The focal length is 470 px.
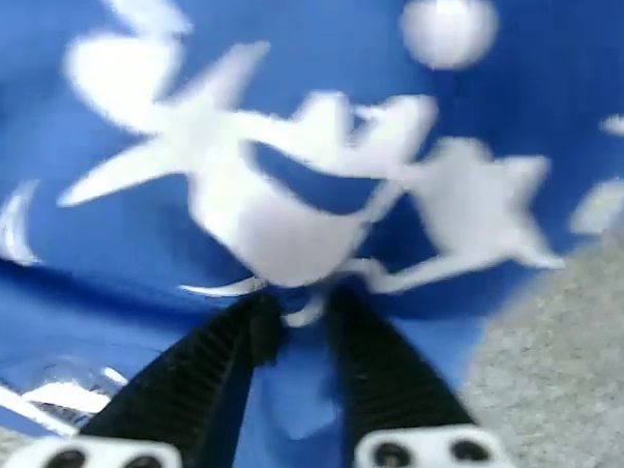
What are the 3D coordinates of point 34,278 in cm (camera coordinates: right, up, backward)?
(-7.1, -1.1, -11.8)

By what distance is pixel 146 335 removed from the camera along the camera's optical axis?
12.8 centimetres

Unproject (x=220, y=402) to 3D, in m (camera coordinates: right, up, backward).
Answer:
(-0.017, -0.032, -0.090)

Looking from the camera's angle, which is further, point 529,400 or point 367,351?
point 529,400

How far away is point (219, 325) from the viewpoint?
11.0 centimetres

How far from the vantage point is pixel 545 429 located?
0.511ft

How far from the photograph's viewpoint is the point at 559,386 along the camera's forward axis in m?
0.140

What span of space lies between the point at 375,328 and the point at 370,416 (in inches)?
1.09

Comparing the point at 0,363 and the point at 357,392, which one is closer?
the point at 357,392

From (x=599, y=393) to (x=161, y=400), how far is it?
129 millimetres

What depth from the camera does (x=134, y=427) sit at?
8.2cm

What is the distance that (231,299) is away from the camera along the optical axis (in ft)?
0.424

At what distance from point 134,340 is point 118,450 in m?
0.058

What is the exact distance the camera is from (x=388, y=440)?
0.076 metres

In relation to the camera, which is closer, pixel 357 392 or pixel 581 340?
pixel 357 392

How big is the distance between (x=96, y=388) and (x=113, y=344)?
0.017 meters

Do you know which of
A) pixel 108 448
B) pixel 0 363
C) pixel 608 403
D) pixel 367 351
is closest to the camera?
pixel 108 448

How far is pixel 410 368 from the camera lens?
0.318 feet

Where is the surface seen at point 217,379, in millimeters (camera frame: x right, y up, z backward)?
(-19, -29, -94)

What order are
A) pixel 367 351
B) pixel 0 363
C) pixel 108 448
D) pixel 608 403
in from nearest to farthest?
pixel 108 448 → pixel 367 351 → pixel 0 363 → pixel 608 403

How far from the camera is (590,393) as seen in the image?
5.68 inches

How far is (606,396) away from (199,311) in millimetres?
124

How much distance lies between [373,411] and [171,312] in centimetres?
6.7
